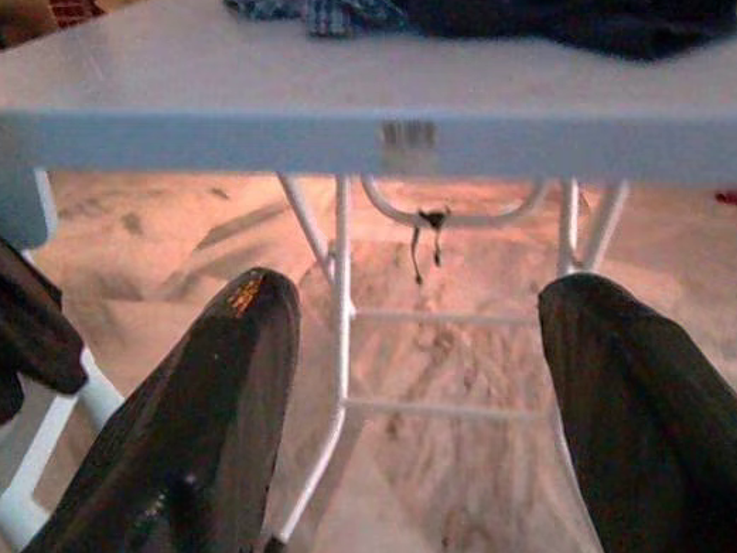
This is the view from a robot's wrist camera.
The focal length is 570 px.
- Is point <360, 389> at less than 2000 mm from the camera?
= Yes.
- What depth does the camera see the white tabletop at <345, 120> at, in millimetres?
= 307
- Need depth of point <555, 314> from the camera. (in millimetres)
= 98
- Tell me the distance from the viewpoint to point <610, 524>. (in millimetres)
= 76
